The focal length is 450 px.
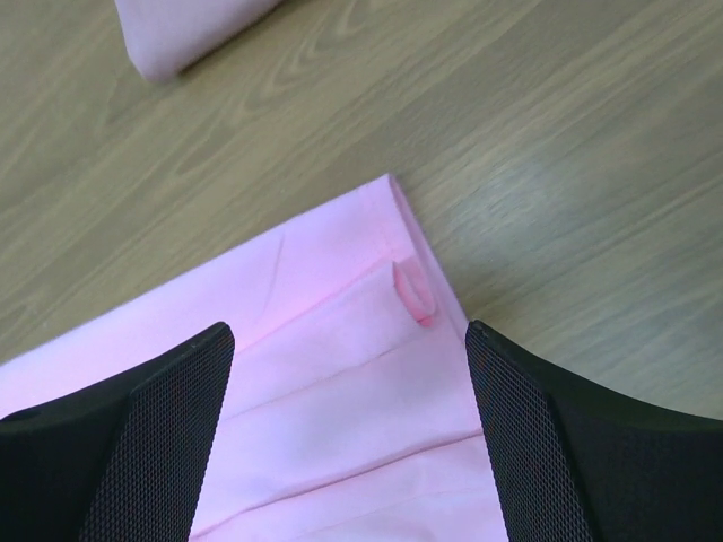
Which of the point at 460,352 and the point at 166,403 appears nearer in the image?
the point at 166,403

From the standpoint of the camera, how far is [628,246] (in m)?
0.20

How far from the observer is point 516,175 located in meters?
0.21

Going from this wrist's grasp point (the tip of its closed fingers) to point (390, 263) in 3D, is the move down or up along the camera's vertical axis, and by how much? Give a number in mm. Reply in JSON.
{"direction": "up", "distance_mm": 25}

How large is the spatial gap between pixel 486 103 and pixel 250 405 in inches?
8.08

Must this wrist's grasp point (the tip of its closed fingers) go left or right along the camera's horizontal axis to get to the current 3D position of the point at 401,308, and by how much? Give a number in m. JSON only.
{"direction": "right", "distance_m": 0.025}

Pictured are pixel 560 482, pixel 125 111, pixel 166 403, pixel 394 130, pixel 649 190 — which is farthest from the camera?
pixel 125 111

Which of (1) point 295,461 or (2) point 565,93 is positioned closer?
(2) point 565,93

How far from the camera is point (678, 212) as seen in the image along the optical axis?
195 millimetres

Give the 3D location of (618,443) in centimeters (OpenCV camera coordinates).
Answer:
(3.5, 2.3, 6.1)

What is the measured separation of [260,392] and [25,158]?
8.99 inches

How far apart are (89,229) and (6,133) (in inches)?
3.88

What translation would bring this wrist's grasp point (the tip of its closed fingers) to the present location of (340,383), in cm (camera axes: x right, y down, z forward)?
(-0.7, 3.9, 8.8)

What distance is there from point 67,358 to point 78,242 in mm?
76

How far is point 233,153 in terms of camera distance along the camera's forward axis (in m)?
0.25

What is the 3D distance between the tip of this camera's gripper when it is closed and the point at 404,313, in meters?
0.08

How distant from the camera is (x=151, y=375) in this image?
0.322 feet

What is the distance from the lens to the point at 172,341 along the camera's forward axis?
0.27 m

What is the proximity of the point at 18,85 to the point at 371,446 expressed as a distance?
12.97 inches

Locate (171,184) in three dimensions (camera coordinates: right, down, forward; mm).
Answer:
(-116, -53, 265)

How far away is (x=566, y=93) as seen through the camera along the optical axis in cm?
20.7

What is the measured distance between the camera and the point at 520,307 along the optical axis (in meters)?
0.21

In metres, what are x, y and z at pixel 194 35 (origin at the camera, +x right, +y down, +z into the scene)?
(-0.091, -0.127, 0.234)

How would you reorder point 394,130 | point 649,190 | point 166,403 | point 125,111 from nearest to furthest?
1. point 166,403
2. point 649,190
3. point 394,130
4. point 125,111

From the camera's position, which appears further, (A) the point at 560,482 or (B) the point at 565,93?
(B) the point at 565,93

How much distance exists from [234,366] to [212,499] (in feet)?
0.27

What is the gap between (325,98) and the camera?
0.24 metres
